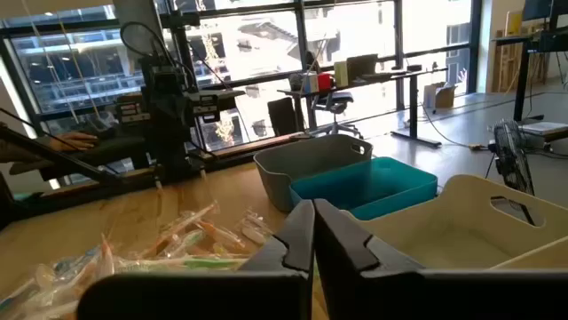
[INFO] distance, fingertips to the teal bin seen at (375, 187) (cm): 40.9
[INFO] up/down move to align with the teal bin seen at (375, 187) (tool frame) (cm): 16.1 down
